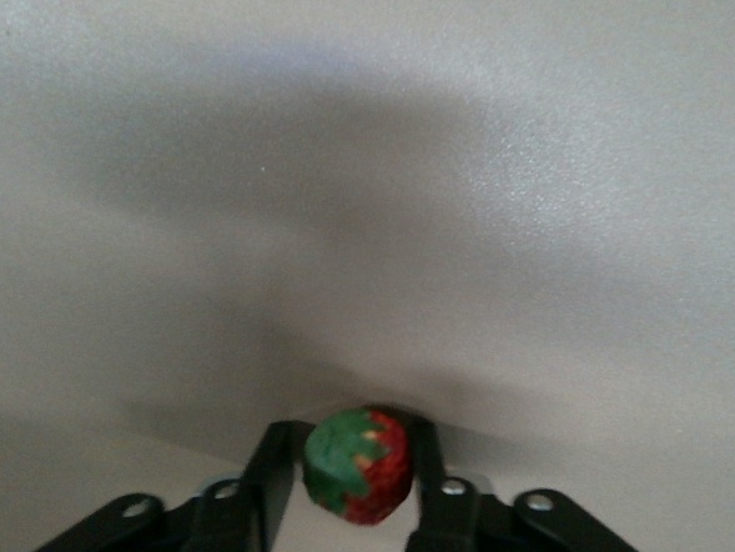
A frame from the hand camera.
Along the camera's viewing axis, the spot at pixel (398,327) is 140 mm out.
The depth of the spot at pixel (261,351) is 145 mm.
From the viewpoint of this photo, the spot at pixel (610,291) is 134 mm away.
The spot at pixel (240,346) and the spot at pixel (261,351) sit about 6 mm from each other.
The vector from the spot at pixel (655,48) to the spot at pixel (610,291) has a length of 64 mm.
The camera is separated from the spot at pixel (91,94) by 130 mm.
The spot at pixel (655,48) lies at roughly 118 mm from the camera.
